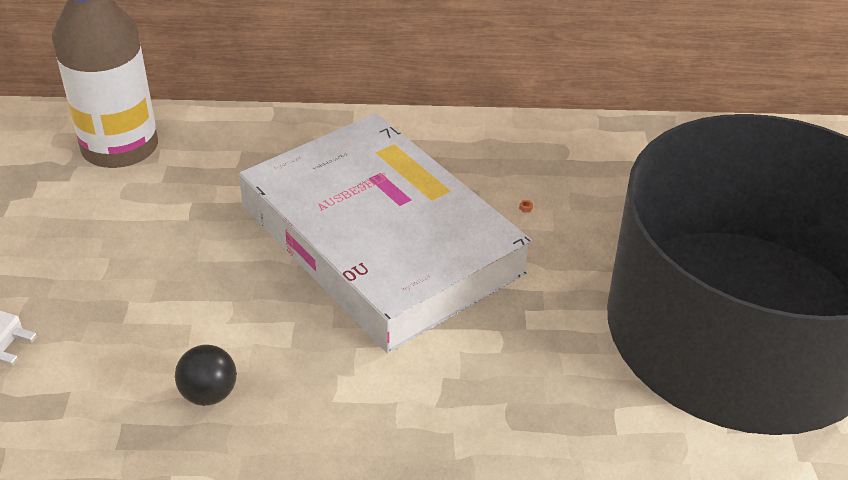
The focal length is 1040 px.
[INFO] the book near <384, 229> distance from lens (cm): 77.0
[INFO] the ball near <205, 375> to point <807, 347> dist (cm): 37.1
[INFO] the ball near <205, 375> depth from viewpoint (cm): 66.5
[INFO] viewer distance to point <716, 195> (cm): 79.6
